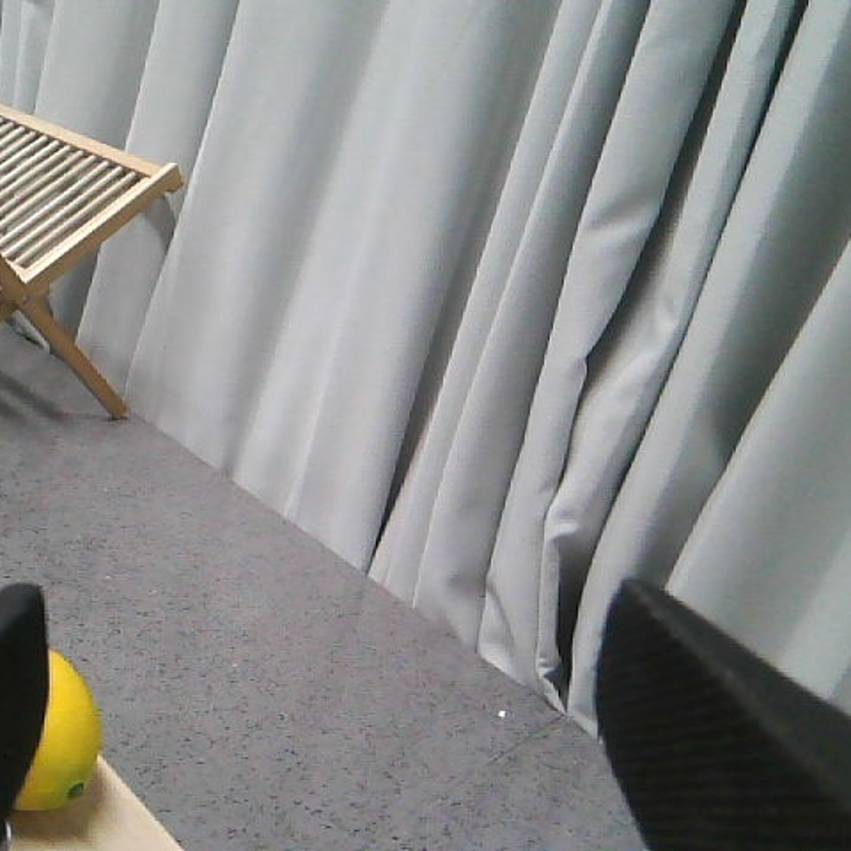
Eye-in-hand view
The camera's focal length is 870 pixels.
[request] left or right to line up w/ the lemon?
[reply] left
[request] distance camera the lemon
Answer in mm.
[reply] 385
[request] In the image, to point at the lemon, up or down for the end effector?
[reply] down
